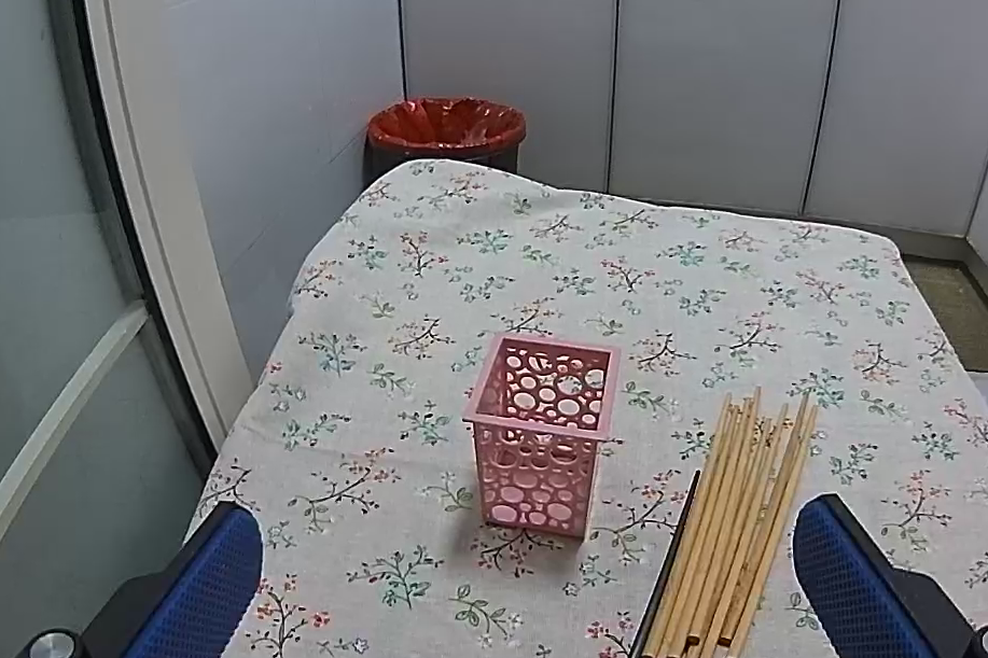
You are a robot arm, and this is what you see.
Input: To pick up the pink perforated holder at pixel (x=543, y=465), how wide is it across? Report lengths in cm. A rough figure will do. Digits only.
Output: 7
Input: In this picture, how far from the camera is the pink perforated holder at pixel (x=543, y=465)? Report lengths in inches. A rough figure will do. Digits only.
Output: 14
